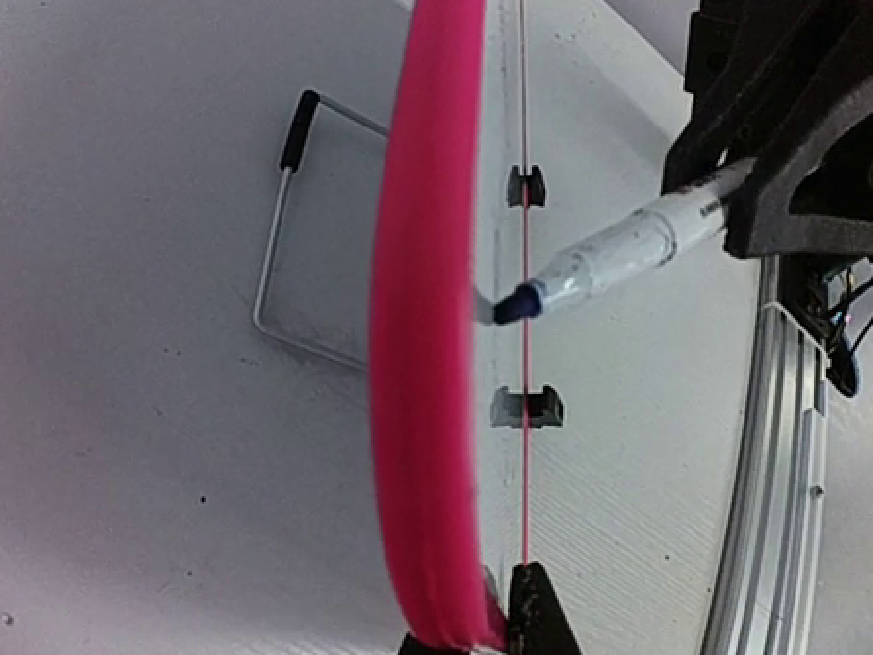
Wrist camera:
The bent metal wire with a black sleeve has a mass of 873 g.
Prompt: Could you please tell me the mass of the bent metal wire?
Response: The bent metal wire has a mass of 873 g.

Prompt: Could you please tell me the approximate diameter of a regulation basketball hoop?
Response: A regulation basketball hoop is about 45 cm (18 inches) in diameter.

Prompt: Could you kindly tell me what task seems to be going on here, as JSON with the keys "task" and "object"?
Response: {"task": "holding or moving a pen-like tool, perhaps to write or draw", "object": "marker with a dark tip"}

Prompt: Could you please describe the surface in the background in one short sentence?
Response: It is a plain white or pale grey surface with a few small dark specks.

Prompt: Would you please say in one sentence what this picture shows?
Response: A close-up view shows a broad pink strip in front of a pale surface, with a dark-tipped marker held by a black mechanism on the right.

Prompt: For the marker located at [620, 250], give the up-or-down offset from the gripper's boresight in the wrist image. Answer in a sentence.
Response: I'd say 2 inches up.

Prompt: What is the depth gap between the gripper fingertips and the marker located at [620, 250], along the approach direction only? Tell me briefly.
Response: Around 1 inch forward.

